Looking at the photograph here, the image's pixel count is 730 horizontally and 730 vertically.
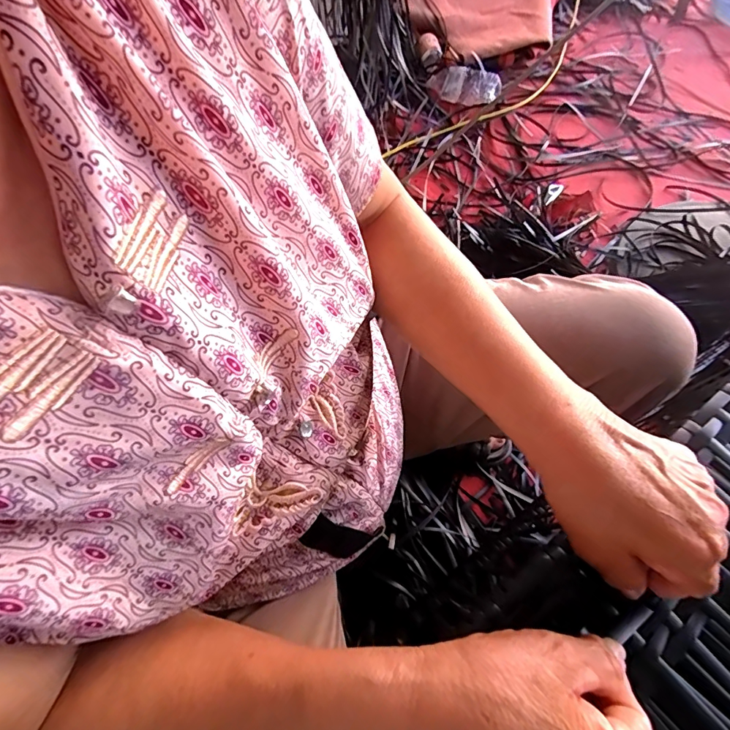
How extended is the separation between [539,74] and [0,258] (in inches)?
61.92

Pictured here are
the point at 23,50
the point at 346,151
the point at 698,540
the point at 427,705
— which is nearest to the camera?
the point at 23,50

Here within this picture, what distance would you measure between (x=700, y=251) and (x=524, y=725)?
1038 mm

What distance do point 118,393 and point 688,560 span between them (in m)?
0.269

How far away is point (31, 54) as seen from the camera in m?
0.118

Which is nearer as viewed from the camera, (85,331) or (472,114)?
(85,331)

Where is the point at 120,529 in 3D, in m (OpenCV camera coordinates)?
(-0.114, 0.077, 0.192)

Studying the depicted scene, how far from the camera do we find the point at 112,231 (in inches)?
5.44

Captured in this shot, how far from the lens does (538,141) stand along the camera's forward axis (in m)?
1.133

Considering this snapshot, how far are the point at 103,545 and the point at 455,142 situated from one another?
127.3 cm

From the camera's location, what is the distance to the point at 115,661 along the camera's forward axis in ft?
0.760

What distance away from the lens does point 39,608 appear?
0.167 meters

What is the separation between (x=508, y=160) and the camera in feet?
3.711

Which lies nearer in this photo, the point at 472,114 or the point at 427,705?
the point at 427,705

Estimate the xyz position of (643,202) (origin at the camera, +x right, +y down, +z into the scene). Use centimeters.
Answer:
(68.7, -40.1, 102.2)

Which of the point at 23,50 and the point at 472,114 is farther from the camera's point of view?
the point at 472,114

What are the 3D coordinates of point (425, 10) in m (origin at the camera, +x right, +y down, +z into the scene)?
(0.184, -1.081, 1.264)

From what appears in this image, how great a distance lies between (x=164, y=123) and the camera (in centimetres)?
14.6

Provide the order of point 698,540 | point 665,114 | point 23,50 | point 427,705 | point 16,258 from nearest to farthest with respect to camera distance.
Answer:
point 23,50
point 16,258
point 427,705
point 698,540
point 665,114

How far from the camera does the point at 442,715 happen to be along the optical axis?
18.0cm

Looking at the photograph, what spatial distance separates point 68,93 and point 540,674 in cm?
28.5

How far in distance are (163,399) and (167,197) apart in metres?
0.078

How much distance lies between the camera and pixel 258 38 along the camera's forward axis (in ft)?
0.577
